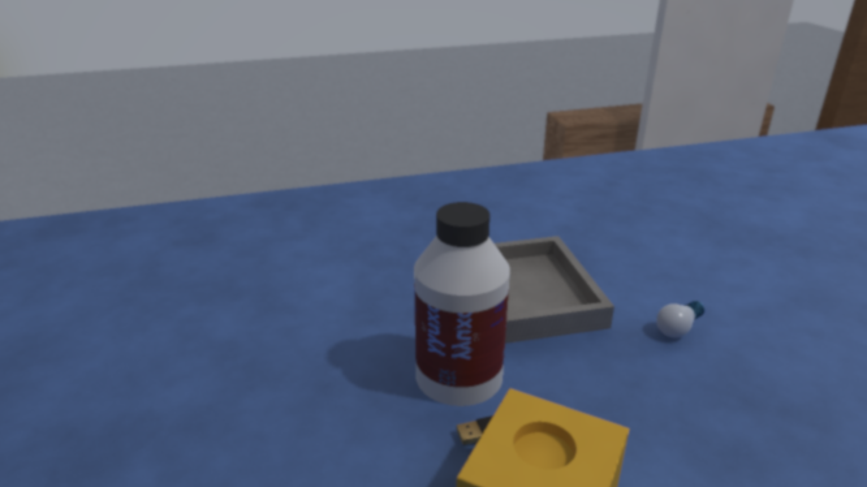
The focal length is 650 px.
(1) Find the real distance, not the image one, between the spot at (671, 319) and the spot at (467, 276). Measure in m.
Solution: 0.169
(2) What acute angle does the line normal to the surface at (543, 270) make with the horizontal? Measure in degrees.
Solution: 90
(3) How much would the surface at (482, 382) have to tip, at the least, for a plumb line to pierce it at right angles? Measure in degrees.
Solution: 89
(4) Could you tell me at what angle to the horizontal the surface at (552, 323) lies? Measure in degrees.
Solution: 90
